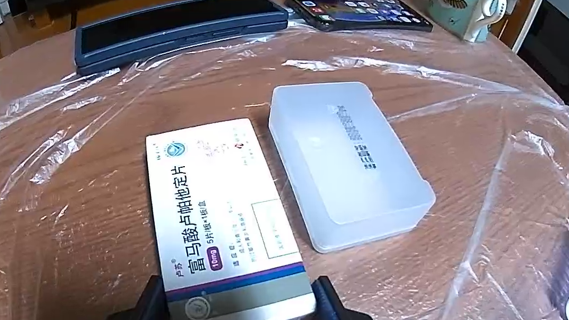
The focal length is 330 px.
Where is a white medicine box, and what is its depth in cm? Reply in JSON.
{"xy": [218, 210], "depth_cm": 12.0}
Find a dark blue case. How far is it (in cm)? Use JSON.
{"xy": [184, 32], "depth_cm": 19.8}
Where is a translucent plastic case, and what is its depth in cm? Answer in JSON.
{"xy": [348, 162], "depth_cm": 12.8}
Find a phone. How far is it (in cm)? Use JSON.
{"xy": [358, 12], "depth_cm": 24.5}
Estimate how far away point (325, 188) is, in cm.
12.1
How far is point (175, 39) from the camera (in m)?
0.20
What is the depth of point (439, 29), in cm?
26.6
